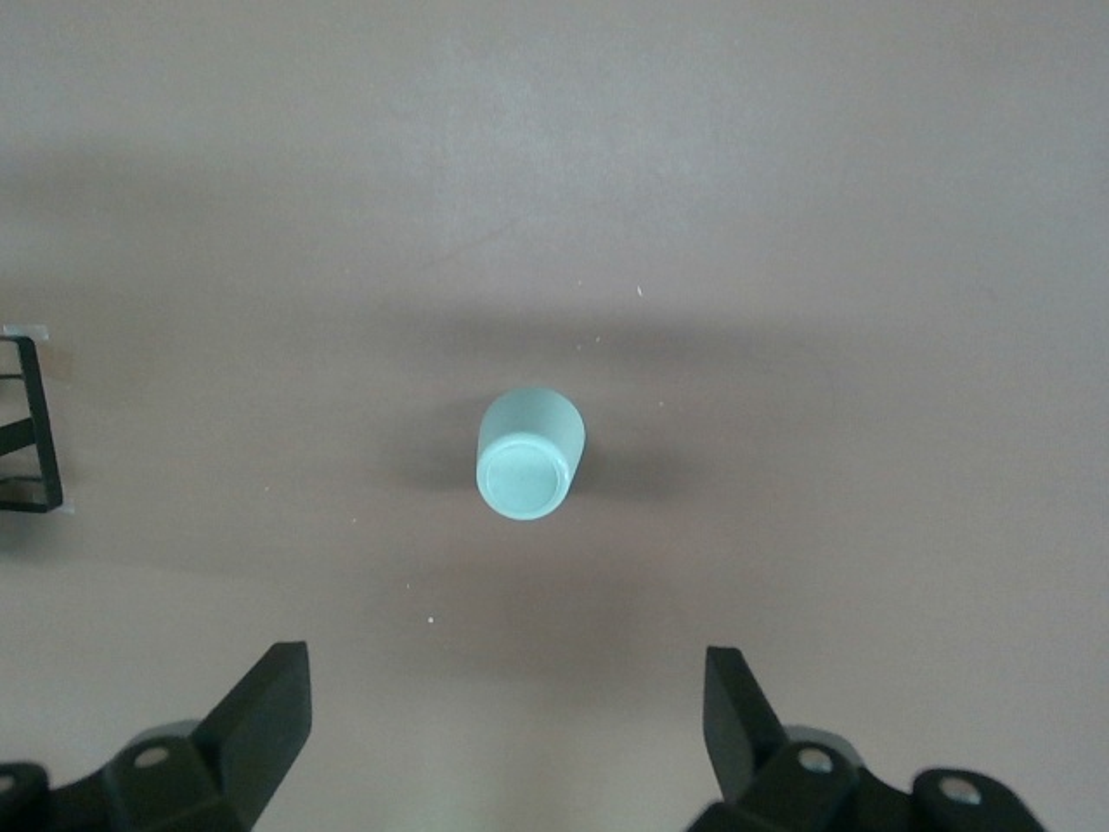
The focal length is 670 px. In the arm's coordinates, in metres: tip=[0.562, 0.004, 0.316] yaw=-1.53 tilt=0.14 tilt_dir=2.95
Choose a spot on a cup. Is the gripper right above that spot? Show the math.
Cup: at (529, 455)
Where the gripper would land: (553, 393)
Error right in the picture ≈ -0.012 m
Error up in the picture ≈ -0.021 m
Picture right, in the arm's axes = (cos(yaw), sin(yaw)) = (cos(-1.53), sin(-1.53)) = (0.041, -0.999)
Picture up, in the arm's axes = (-sin(yaw), cos(yaw)) = (0.999, 0.041)
Move = error right * picture right + error up * picture up = -0.012 * (0.041, -0.999) + (-0.021) * (0.999, 0.041) = (-0.021, 0.011) m
Target = tip + move = (0.562, 0.004) + (-0.021, 0.011) = (0.541, 0.015) m
Distance to move = sqrt((-0.021)^2 + 0.011^2) = 0.024 m
Lined up (within 0.02 m)? 0.024 >= 0.02, so no
